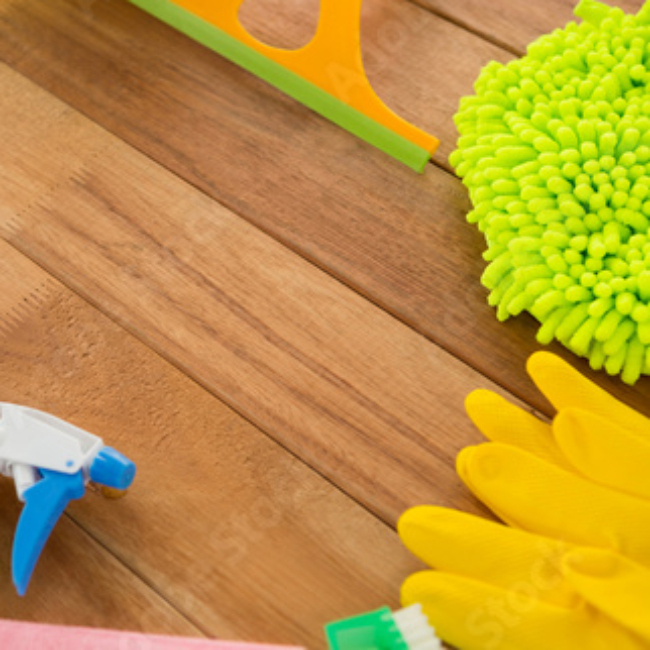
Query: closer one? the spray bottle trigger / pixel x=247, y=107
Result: spray bottle trigger
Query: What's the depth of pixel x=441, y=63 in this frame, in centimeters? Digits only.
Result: 94.4
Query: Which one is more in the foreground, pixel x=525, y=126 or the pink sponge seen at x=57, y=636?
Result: pink sponge seen at x=57, y=636
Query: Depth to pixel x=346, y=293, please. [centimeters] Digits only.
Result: 84.8
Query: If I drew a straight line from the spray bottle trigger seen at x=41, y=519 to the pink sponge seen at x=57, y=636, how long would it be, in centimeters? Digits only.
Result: 5.6
